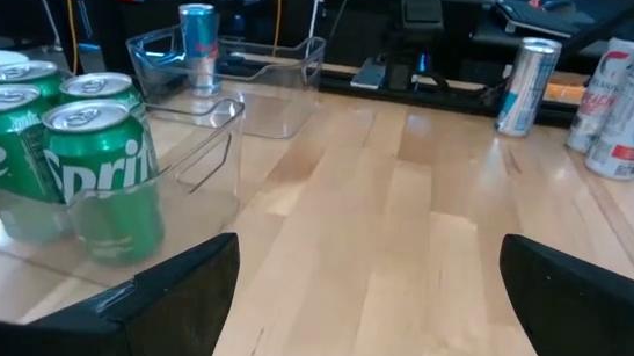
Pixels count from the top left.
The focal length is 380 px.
> What's the length of the vector from the green cans @ x=65, y=147 to point x=362, y=97? No need to be exact.
The distance is about 51 cm.
> Say which is more distant from the camera: the green cans @ x=65, y=147 or point x=385, y=106.
It's point x=385, y=106.
> What's the distance to point x=260, y=4 from the camera position? No need to be exact.
About 258 cm from the camera.
> Checking: how far is point x=385, y=106 from point x=116, y=211? No need to be exact.
Just about 49 cm.
> I need to know if point x=577, y=23 is closer than 60 cm to the camera.
no
> Quick one: depth of point x=574, y=77? No need to be exact.
Approximately 80 cm.
> What depth does the camera see point x=62, y=136 at? No need to be exact.
Estimated at 25 cm.
